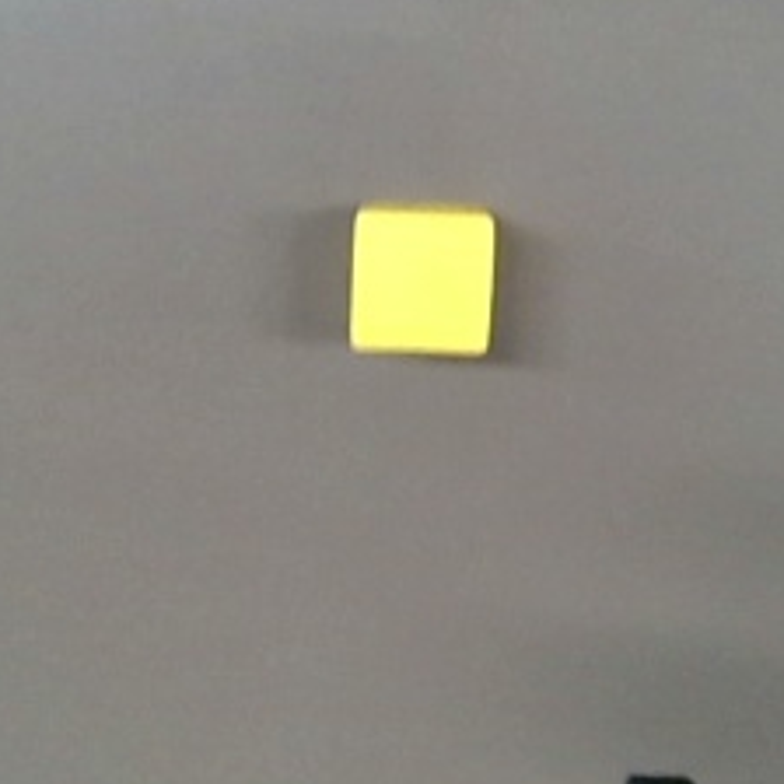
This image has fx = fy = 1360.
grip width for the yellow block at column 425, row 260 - 48 mm
